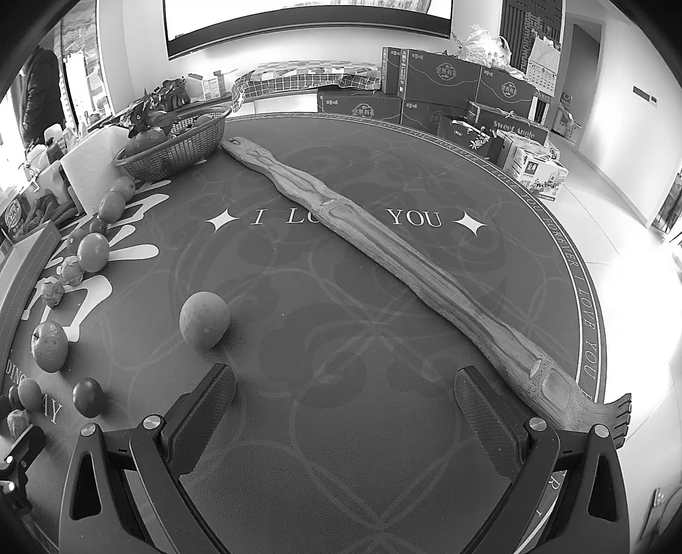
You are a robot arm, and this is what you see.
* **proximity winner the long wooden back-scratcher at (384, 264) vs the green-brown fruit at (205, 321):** the green-brown fruit
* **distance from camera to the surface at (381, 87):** 114.7 cm
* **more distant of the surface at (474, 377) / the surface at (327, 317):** the surface at (327, 317)
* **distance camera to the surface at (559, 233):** 18.4 cm
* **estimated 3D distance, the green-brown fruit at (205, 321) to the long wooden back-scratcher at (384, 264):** 10.0 cm
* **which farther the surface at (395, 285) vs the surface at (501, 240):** the surface at (501, 240)
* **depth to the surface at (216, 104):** 115.7 cm
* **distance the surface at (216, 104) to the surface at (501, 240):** 172.4 cm
